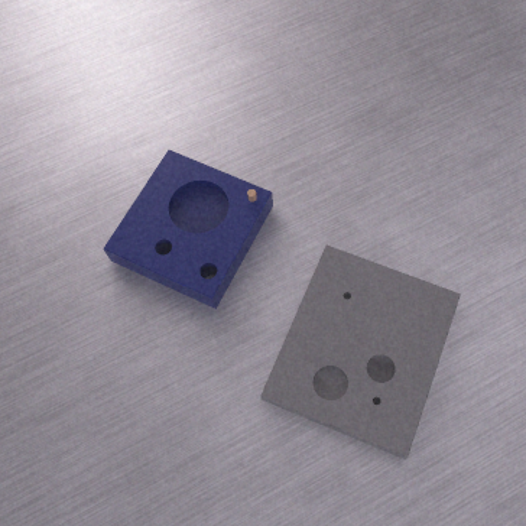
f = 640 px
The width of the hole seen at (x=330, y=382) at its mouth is 0.9 in.
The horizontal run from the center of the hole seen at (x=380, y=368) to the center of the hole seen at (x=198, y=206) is 6.4 in.
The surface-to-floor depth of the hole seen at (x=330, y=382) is 0.2 in.
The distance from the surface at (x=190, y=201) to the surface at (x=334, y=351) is 5.8 in.
